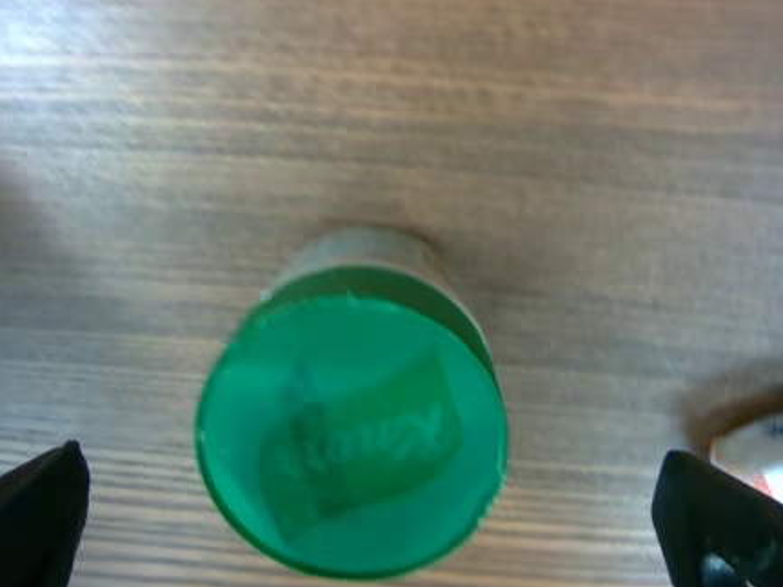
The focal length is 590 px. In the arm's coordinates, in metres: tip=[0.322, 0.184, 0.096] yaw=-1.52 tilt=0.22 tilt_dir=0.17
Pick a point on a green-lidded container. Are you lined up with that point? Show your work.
Green-lidded container: pixel (353, 433)
Where the gripper would land: (372, 429)
Gap right in the picture: about -0.004 m
Gap up in the picture: about -0.001 m
Picture right, in the arm's axes = (cos(yaw), sin(yaw)) = (cos(-1.52), sin(-1.52)) = (0.051, -0.999)
Picture up, in the arm's axes = (-sin(yaw), cos(yaw)) = (0.999, 0.051)
Move = gap right * picture right + gap up * picture up = -0.004 * (0.051, -0.999) + (-0.001) * (0.999, 0.051) = (-0.001, 0.004) m
Goal = tip + move = (0.322, 0.184) + (-0.001, 0.004) = (0.321, 0.188) m
Length of the move = sqrt((-0.001)^2 + 0.004^2) = 0.004 m
Lined up (within 0.02 m)? 0.004 < 0.02, so yes
